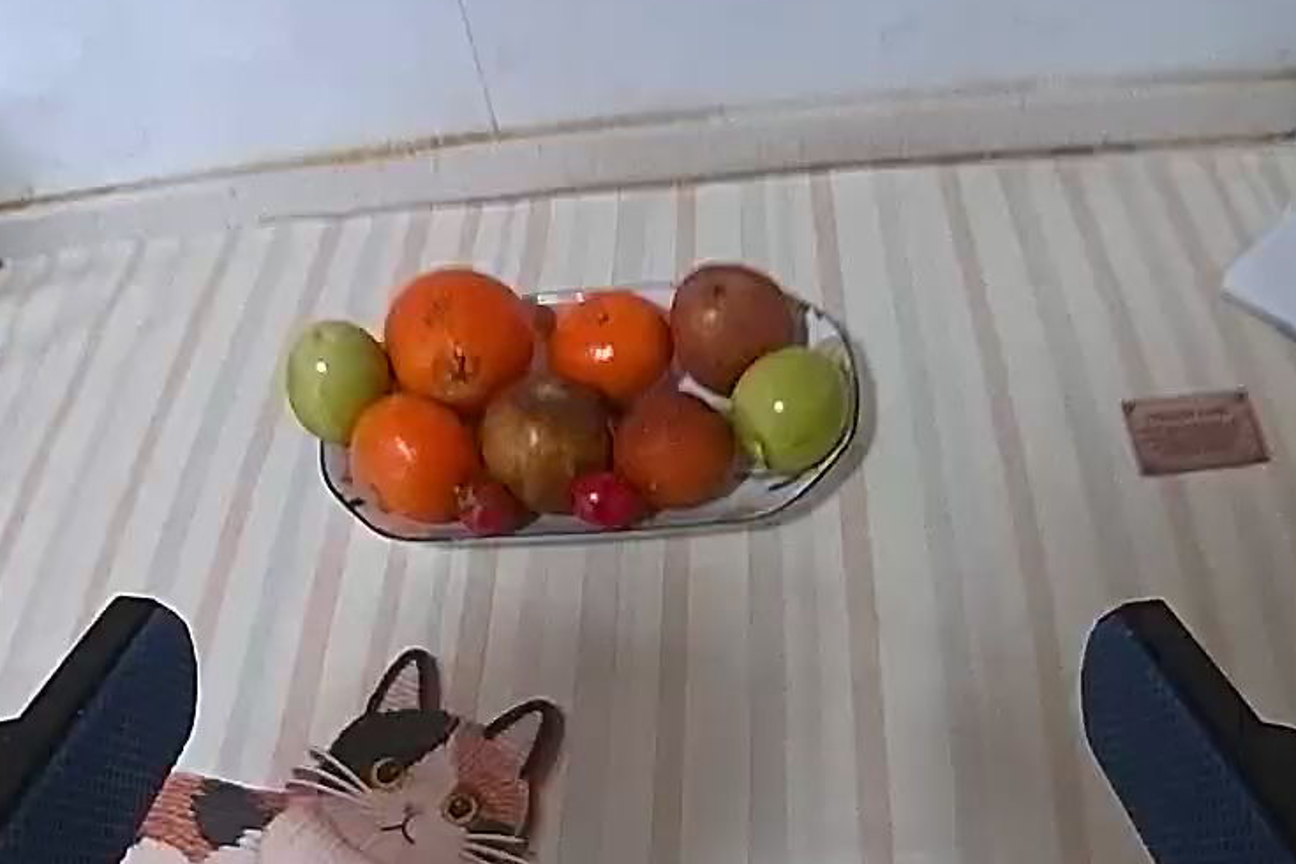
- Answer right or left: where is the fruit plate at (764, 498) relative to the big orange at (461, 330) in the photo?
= right
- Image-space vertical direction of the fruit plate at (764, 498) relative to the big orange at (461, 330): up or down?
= down
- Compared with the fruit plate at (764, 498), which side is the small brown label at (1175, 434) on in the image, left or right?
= right
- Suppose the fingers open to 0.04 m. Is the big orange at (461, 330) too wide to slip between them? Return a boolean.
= True
